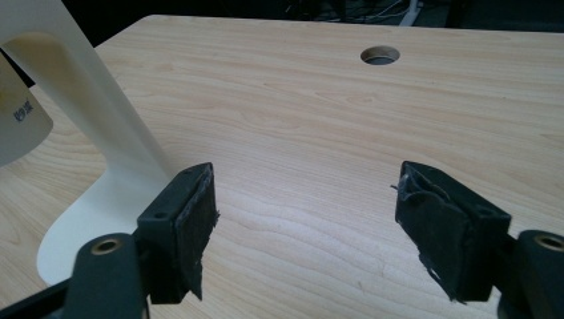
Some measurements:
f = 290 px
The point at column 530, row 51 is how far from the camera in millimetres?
329mm, roughly.

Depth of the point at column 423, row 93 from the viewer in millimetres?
Roughly 315mm from the viewpoint.

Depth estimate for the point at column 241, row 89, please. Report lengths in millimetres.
Approximately 382mm.

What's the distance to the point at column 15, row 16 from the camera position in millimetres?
138mm, roughly.

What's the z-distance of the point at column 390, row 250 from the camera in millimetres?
About 209mm from the camera.

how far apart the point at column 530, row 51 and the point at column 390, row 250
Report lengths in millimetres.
305mm or so.

